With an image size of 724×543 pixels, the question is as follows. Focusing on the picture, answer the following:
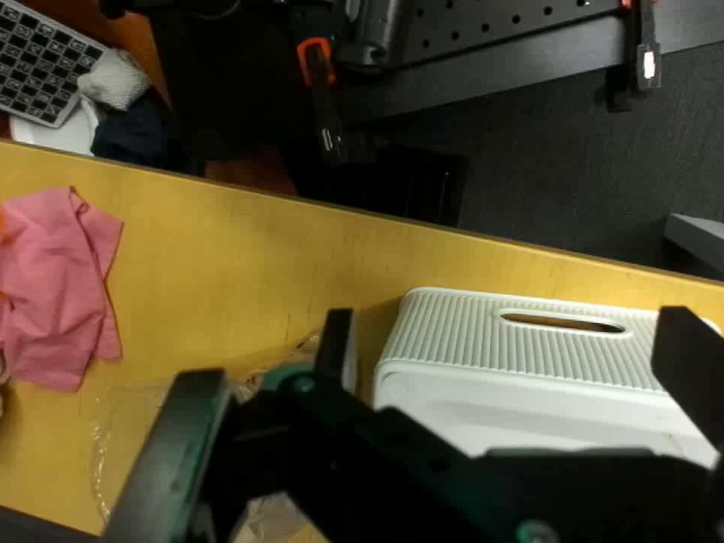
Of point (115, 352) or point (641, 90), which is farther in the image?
point (115, 352)

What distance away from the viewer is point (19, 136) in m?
0.93

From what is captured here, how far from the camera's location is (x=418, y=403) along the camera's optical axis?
0.38 meters

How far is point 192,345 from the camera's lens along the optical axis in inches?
24.05

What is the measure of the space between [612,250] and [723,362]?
117.2 cm

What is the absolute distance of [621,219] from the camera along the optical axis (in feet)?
3.82

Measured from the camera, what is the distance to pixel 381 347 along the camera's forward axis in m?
0.55

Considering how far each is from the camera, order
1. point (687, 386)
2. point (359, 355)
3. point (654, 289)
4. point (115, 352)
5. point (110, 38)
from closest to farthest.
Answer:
point (687, 386) → point (654, 289) → point (359, 355) → point (115, 352) → point (110, 38)

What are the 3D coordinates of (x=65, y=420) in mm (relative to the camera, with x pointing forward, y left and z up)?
(676, 342, -174)

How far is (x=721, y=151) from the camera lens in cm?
108.1

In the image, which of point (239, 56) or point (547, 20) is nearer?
point (547, 20)

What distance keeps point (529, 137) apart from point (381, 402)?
94.4 cm

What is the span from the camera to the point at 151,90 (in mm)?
807

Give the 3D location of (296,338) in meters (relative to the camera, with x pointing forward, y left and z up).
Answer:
(0.577, 0.066, -0.070)

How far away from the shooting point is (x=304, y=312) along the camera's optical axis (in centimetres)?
56.7

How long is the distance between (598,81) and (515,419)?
0.98 metres

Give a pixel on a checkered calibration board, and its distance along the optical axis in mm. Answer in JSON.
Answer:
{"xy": [8, 61], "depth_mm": 808}

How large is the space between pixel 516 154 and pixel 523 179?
0.06 metres
